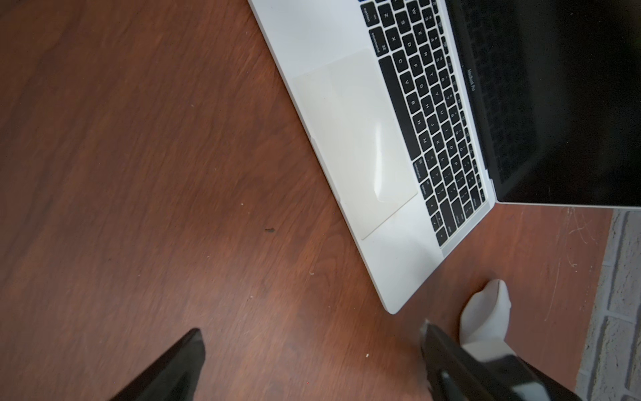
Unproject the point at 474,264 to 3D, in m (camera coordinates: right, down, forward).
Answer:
(0.210, 0.073, 0.295)

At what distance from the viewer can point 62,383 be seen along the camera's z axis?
126mm

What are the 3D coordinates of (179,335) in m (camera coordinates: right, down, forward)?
(-0.091, 0.081, 0.150)

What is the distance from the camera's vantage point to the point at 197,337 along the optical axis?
0.289 ft

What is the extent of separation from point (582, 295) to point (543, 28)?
57.0cm

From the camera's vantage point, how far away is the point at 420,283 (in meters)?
0.24

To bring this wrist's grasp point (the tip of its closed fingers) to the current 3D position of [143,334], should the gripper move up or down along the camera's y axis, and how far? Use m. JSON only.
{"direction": "down", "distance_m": 0.025}

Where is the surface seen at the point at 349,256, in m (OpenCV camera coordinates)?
(0.031, 0.044, 0.206)

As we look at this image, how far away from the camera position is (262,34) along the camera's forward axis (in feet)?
0.53

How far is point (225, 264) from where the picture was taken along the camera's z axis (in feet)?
0.53

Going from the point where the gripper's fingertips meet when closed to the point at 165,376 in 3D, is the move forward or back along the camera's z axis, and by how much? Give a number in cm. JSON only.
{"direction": "back", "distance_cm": 2.6}

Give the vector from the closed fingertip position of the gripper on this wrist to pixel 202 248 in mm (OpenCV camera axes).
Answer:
(-77, -23, 58)

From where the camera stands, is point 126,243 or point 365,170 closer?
point 126,243

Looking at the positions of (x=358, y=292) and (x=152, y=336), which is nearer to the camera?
(x=152, y=336)

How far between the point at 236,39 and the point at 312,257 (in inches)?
6.33

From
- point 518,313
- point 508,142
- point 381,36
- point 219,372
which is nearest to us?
point 219,372

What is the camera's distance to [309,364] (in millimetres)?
195

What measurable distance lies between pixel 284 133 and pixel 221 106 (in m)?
0.05

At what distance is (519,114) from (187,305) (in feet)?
1.15

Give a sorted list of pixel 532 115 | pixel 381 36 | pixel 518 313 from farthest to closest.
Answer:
pixel 518 313 → pixel 532 115 → pixel 381 36

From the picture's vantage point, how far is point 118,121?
0.13 metres

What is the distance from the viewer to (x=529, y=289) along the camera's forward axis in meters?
0.37

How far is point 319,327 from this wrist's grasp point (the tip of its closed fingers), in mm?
113

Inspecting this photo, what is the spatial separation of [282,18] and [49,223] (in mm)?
187

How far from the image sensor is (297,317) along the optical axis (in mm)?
187

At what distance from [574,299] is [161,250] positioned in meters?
0.73

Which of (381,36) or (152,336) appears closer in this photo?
(152,336)
